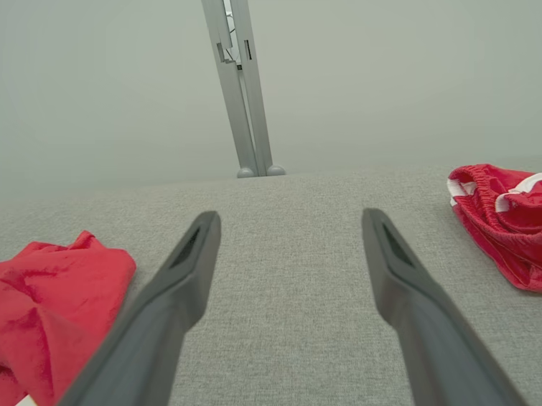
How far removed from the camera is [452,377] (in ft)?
0.21

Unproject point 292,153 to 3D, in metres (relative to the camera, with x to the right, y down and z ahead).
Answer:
(0.048, -0.105, 0.755)

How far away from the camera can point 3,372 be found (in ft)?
0.82

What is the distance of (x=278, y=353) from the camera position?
0.24 metres

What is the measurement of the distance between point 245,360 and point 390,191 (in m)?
0.25

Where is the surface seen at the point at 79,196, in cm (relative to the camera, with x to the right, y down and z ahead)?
(-27.1, -0.9, 50.7)

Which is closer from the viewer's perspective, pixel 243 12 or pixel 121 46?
pixel 243 12

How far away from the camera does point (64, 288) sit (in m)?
0.29

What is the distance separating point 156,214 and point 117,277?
0.14 meters

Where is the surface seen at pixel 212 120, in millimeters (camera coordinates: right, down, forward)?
(-119, -171, 735)

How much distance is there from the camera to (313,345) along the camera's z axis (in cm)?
24.4

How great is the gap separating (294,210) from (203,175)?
46.7cm

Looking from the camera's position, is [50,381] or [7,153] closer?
[50,381]

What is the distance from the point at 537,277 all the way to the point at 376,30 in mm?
505

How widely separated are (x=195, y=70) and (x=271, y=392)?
612 mm

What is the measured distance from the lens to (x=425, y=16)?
1.915ft

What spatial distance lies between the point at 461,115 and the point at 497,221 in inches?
17.71

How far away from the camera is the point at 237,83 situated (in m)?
0.69

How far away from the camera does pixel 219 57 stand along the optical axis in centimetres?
66.5

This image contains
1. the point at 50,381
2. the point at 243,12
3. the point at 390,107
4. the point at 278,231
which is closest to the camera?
the point at 50,381

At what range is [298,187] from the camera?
433 millimetres

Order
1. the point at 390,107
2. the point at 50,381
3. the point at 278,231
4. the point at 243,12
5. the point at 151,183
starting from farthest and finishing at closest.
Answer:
the point at 151,183
the point at 390,107
the point at 243,12
the point at 278,231
the point at 50,381

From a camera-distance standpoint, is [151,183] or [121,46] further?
[151,183]
